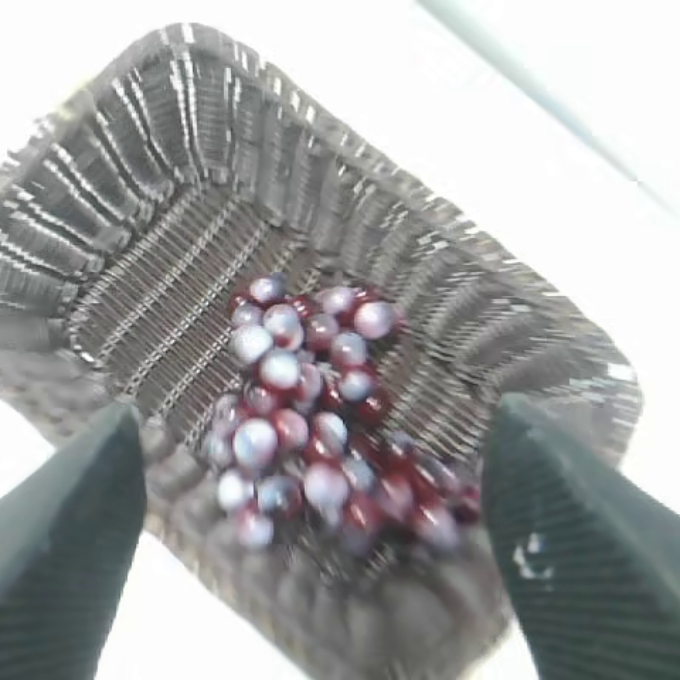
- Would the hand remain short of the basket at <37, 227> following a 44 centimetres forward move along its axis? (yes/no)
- No.
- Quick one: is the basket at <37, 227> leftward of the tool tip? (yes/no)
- Yes.
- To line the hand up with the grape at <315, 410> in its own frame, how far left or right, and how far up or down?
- Right: 0.3 centimetres, then down: 12.3 centimetres.
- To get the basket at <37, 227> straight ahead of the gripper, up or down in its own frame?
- Down.
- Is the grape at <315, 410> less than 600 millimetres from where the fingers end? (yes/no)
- Yes.
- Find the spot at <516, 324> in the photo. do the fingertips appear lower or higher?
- Lower.
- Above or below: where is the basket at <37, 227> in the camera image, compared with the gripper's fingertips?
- Above.
